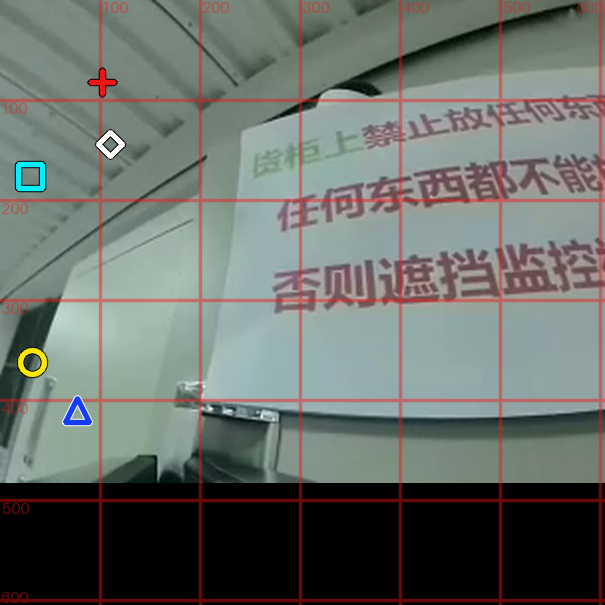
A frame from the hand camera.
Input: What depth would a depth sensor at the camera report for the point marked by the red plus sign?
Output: 1.11 m
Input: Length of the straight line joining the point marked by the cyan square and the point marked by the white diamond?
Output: 0.68 m
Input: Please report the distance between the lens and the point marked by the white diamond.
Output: 1.37 m
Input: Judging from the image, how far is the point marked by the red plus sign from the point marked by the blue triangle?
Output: 1.44 m
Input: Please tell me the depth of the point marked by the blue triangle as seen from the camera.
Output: 0.18 m
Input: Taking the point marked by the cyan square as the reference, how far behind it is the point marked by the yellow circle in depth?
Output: 0.41 m
